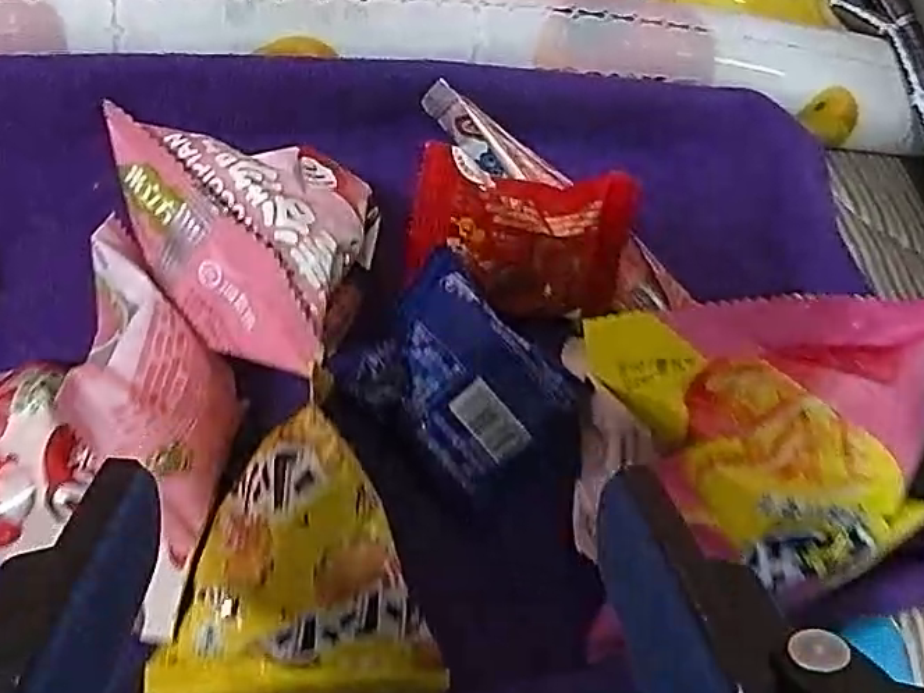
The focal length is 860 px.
1. From the camera's view, which side of the yellow packet at pixel (304, 610) should I push, left or right, to slide it toward the blue packet at pixel (482, 402)?
A) left
B) right
A)
2. If you swept your gaze across the photo from one side edge to the other, which edge, right or left, should you start from to reach the yellow packet at pixel (304, 610) as early as possible?
A) left
B) right
A)
